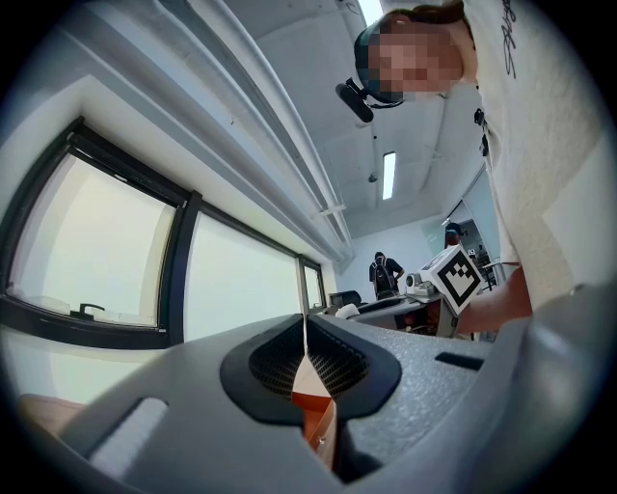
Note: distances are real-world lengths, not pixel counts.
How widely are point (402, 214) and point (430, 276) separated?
14.450 feet

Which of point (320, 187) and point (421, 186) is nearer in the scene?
point (320, 187)

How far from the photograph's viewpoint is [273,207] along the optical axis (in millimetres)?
1319

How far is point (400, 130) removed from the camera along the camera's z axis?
201.0 cm

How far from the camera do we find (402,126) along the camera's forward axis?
1.934 m

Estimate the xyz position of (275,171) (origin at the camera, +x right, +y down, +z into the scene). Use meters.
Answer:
(-0.262, -0.582, 1.077)

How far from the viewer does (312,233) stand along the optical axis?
220.8cm

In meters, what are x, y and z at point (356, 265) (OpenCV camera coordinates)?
(1.278, 0.583, 3.713)

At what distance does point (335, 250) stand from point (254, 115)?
2.784 m

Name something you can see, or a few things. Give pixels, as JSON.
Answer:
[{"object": "orange box", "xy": [314, 410]}]

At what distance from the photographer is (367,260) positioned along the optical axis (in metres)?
3.628

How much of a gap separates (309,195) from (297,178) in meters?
0.267

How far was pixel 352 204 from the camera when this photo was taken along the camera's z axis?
12.453 ft

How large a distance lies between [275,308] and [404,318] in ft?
4.928

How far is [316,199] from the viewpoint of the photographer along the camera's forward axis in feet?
4.897

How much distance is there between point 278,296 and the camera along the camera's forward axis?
5.117ft

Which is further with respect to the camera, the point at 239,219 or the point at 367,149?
the point at 367,149

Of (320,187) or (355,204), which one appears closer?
(320,187)
